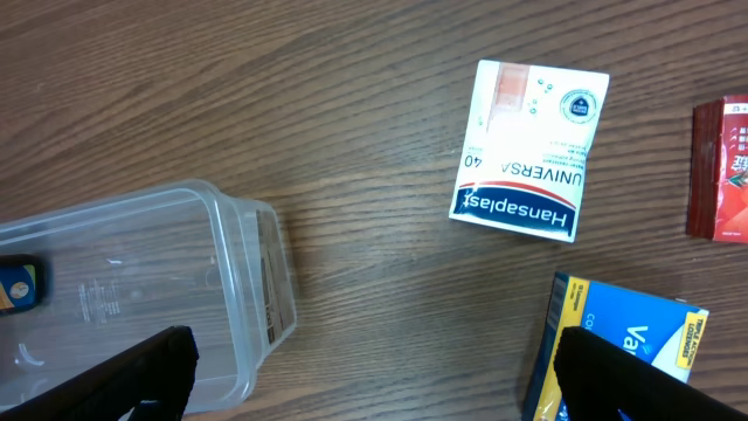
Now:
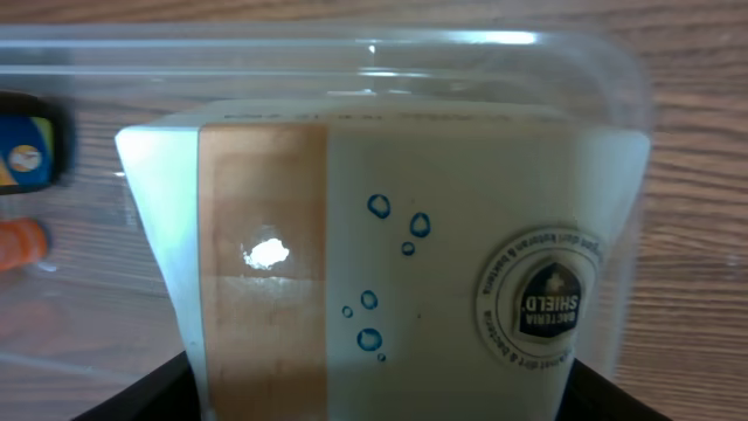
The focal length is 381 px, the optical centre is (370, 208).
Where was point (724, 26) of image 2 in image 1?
[365, 135]
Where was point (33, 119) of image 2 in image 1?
[24, 266]
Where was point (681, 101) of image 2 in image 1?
[360, 175]
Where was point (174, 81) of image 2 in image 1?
[104, 226]
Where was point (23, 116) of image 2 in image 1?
[19, 265]
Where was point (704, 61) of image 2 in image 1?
[363, 153]
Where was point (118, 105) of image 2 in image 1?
[75, 248]
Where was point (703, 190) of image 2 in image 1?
[388, 219]
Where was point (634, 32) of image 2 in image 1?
[326, 147]
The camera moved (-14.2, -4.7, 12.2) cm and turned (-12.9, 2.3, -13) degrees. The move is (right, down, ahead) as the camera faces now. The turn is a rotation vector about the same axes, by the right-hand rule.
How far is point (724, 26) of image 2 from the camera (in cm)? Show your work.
Same point in image 1: (365, 135)
Lens distortion: small
Corrected for the turn = (365, 135) rotated by (12.9, -2.3, 13) degrees = (377, 40)
Disparity in x = 377 − 724 = -347 px
Pixels from centre = 377 − 370 = 7 px
Depth = (focal length × move right − pixels from centre × move ahead) ÷ disparity = (381 × (-14.2) − 7 × 12.2) ÷ (-347) = (-5410.2 − 85.4) ÷ (-347) = -5495.6 ÷ (-347) = 15.8 cm
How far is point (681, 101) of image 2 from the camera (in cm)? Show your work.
Same point in image 1: (360, 175)
Lens distortion: small
Corrected for the turn = (360, 175) rotated by (12.9, -2.3, 13) degrees = (362, 83)
Disparity in x = 362 − 681 = -319 px
Pixels from centre = 362 − 370 = -8 px
Depth = (focal length × move right − pixels from centre × move ahead) ÷ disparity = (381 × (-14.2) − (-8) × 12.2) ÷ (-319) = (-5410.2 − (-97.6)) ÷ (-319) = -5312.6 ÷ (-319) = 16.7 cm
